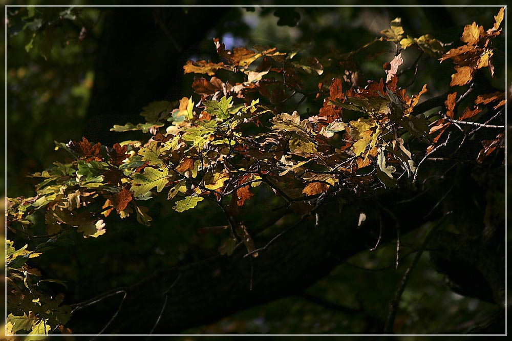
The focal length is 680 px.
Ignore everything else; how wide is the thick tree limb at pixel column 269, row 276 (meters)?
0.17m
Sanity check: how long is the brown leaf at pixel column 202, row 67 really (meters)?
0.08m
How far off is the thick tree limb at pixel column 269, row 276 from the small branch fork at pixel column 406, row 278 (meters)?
0.49m
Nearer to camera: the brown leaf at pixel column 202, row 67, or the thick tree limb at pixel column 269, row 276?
the brown leaf
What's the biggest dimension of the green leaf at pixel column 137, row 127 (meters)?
0.11m
